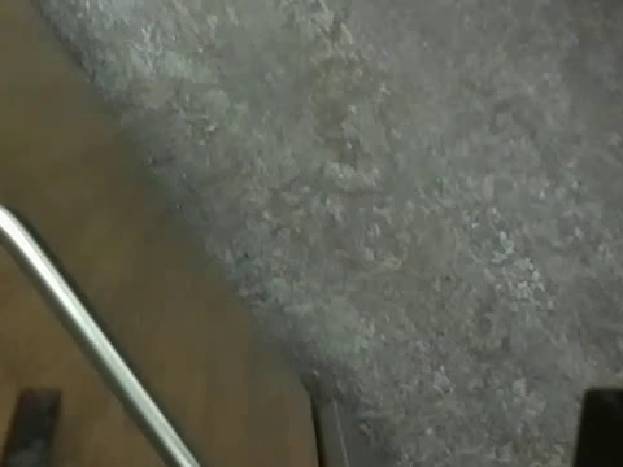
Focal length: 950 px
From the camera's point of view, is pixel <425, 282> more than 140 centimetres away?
Nope
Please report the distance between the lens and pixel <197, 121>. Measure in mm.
About 918 millimetres from the camera.
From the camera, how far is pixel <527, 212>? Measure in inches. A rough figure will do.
37 inches or so.
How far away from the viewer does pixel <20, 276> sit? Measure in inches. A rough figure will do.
The camera is 10 inches from pixel <20, 276>.
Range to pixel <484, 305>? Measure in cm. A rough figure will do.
Looks like 95 centimetres.
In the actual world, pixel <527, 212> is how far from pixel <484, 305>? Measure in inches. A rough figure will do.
Just about 4 inches.
